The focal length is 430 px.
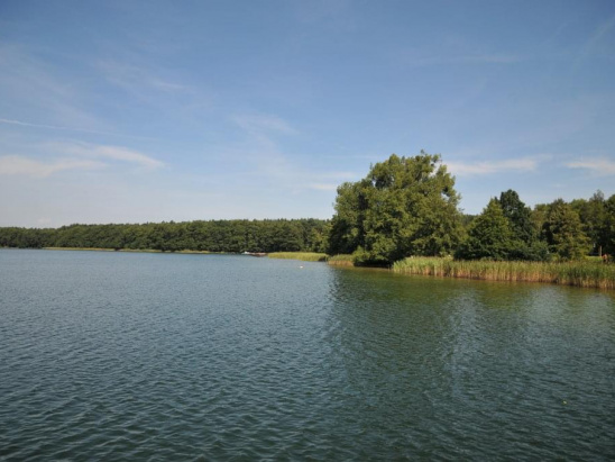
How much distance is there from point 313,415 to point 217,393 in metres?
3.34

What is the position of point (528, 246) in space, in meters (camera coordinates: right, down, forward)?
(31.02, 2.24, 59.63)

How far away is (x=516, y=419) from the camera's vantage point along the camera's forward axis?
11577 mm

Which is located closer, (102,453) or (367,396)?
(102,453)

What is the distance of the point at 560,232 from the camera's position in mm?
73835

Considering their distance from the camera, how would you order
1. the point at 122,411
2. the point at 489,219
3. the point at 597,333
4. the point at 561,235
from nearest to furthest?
the point at 122,411, the point at 597,333, the point at 489,219, the point at 561,235

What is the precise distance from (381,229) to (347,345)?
60.3m

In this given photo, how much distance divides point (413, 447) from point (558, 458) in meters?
3.18

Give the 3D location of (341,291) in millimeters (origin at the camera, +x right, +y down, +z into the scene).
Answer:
(3217, 5686, 39871)

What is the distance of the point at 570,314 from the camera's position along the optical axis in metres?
27.8

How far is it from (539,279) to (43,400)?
49.7m

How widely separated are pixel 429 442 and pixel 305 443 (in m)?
2.99

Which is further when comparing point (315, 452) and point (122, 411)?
point (122, 411)

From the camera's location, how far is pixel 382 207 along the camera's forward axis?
79.0 metres

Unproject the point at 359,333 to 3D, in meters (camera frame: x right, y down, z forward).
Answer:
(2.71, 5.29, 22.05)

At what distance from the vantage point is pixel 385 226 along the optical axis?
253ft

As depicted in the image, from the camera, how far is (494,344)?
65.0 feet

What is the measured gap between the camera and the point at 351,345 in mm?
19523

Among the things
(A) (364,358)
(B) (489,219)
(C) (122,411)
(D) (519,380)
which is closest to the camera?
(C) (122,411)

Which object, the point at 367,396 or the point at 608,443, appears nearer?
the point at 608,443

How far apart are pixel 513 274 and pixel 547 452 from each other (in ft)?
146

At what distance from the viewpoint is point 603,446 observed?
1008 centimetres

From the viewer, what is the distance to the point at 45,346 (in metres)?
18.4
